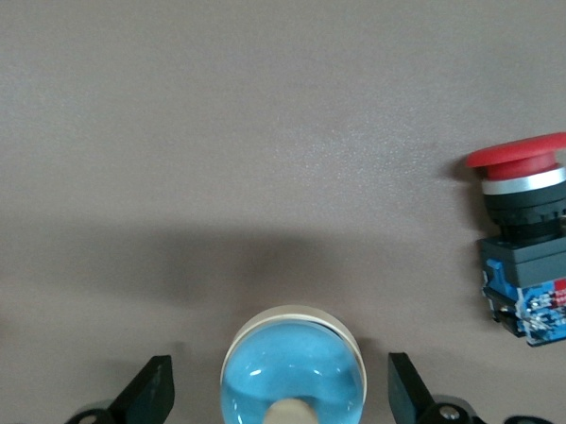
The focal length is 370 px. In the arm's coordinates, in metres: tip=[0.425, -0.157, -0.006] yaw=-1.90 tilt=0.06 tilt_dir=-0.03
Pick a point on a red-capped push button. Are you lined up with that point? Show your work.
Red-capped push button: at (527, 156)
Where the gripper would land: (280, 361)
Offset right in the image ≈ 0.091 m
Offset up in the image ≈ 0.086 m
Image right, in the arm's axes = (cos(yaw), sin(yaw)) = (cos(-1.90), sin(-1.90)) = (-0.323, -0.946)
Image up, in the arm's axes = (-sin(yaw), cos(yaw)) = (0.946, -0.323)
Move = offset right × image right + offset up × image up = 0.091 × (-0.323, -0.946) + 0.086 × (0.946, -0.323) = (0.052, -0.114) m
New position = tip + move = (0.425, -0.157) + (0.052, -0.114) = (0.477, -0.271) m
Length of the move = √(0.052² + (-0.114)²) = 0.125 m
Lined up (within 0.02 m)? 0.125 ≥ 0.02, so no
